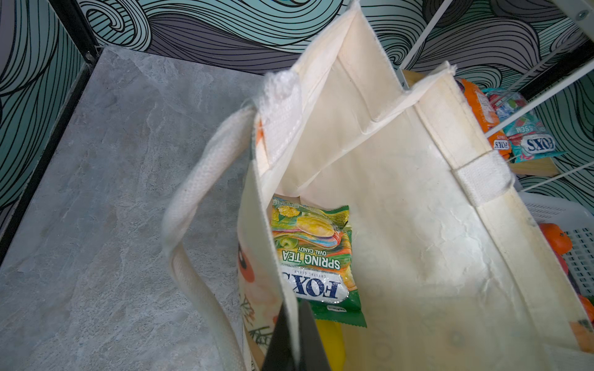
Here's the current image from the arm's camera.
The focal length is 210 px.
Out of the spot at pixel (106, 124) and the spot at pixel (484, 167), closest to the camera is the spot at pixel (484, 167).
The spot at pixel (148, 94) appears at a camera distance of 16.6 in.
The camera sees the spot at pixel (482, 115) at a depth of 13.6 in.
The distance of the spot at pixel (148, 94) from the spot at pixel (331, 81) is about 16.9 in.
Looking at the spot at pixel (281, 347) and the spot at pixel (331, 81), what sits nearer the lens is the spot at pixel (281, 347).
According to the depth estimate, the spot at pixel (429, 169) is 7.9 in from the camera.
